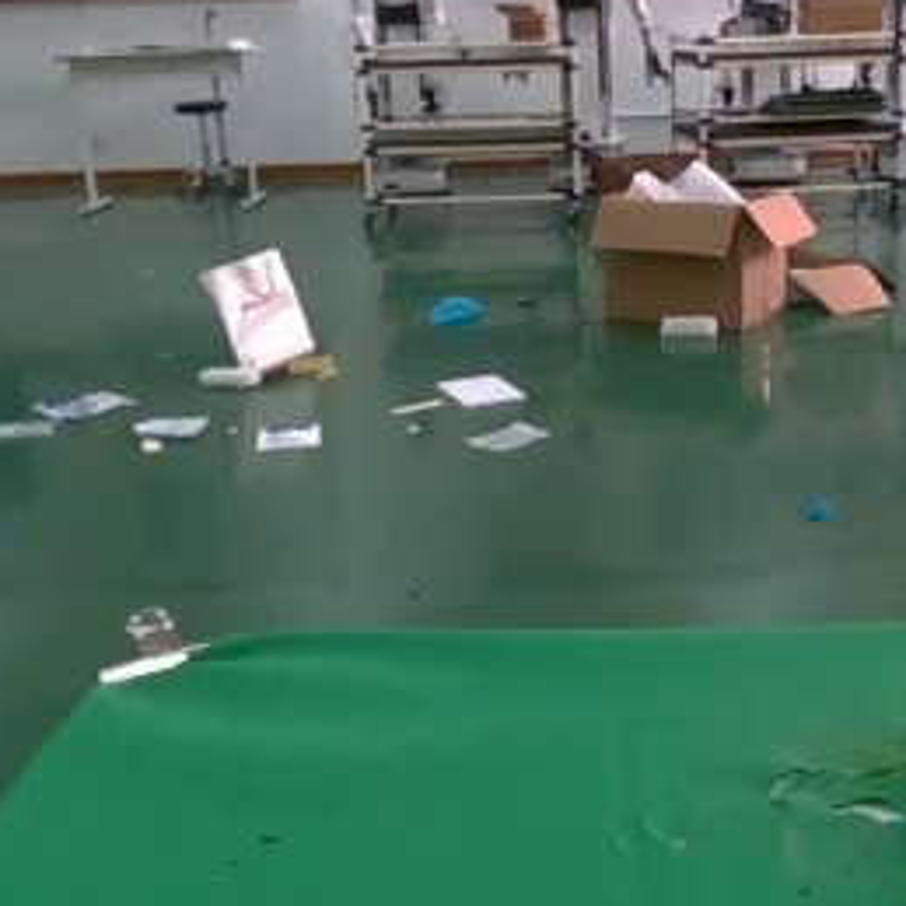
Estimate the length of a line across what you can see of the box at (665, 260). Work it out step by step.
True span ≈ 57.4 cm
Opposite edges: (599, 260), (785, 260)
Span in pixels = 785 - 599 = 186 px
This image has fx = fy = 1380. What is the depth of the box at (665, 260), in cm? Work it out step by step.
Distance = focal length * true span / span in pixels = 1380 * 57.4 / 186 = 425.9 cm
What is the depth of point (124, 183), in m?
6.17
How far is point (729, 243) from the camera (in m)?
4.14
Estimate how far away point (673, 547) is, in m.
2.77
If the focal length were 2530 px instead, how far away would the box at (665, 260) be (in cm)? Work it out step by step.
Distance = focal length * true span / span in pixels = 2530 * 57.4 / 186 = 780.8 cm
